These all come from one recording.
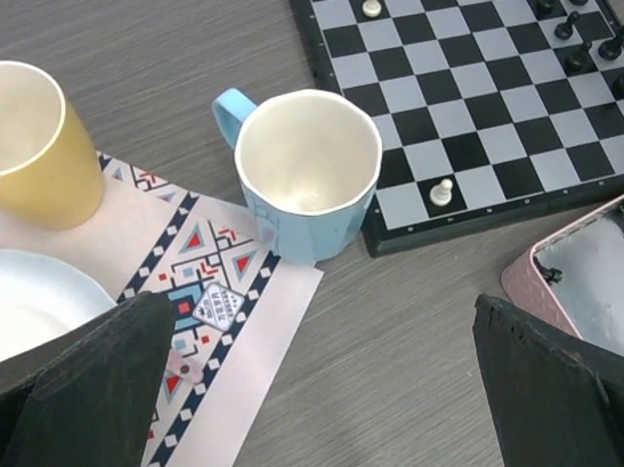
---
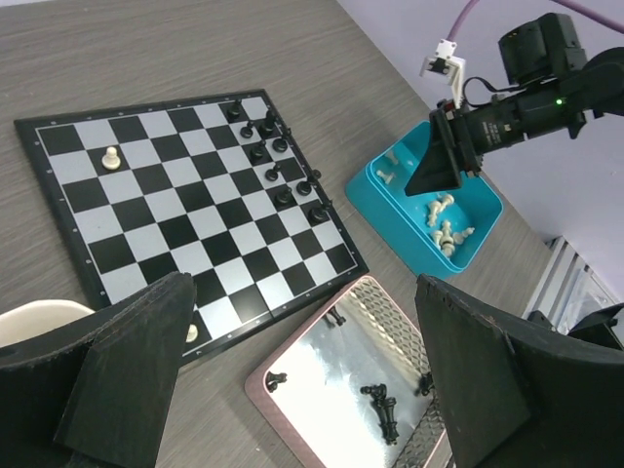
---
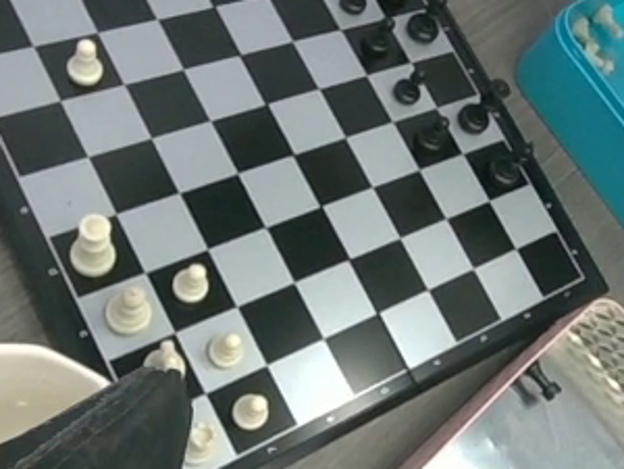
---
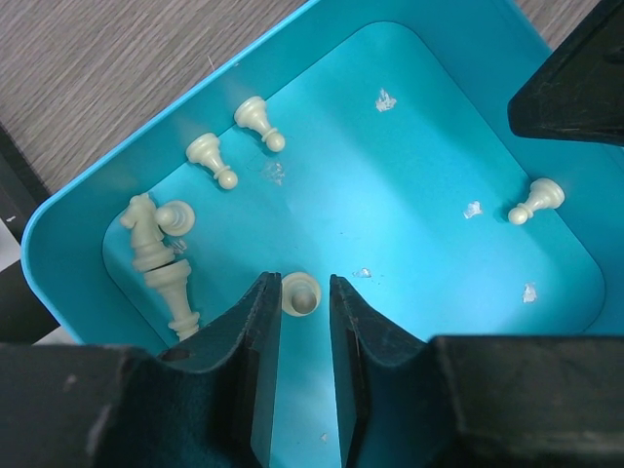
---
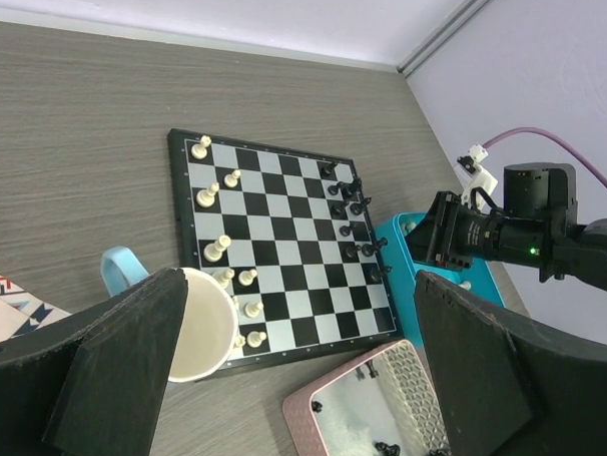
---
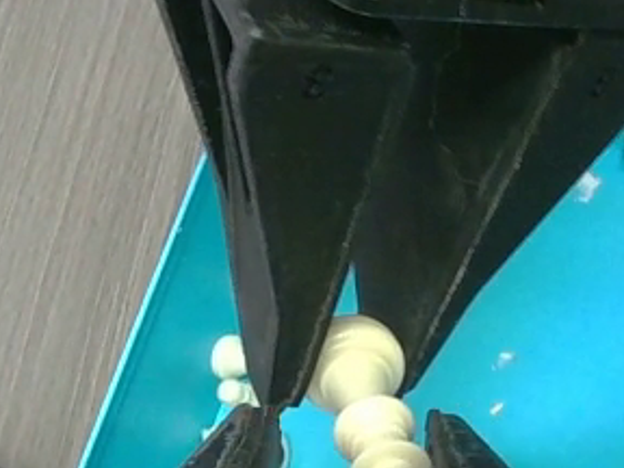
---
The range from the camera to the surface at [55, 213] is 36.8 cm.
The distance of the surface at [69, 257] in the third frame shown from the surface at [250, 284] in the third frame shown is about 8.2 cm.
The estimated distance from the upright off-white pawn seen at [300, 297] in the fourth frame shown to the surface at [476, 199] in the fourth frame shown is 9.7 cm.
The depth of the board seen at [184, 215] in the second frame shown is 39.1 cm.
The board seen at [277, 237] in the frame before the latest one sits 47.7 cm from the camera.
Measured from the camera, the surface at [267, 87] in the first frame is 44.4 cm away.
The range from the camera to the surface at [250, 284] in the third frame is 40.6 cm.
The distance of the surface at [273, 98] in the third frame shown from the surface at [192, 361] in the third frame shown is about 15.0 cm.
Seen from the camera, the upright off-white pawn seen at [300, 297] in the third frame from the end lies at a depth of 17.3 cm.
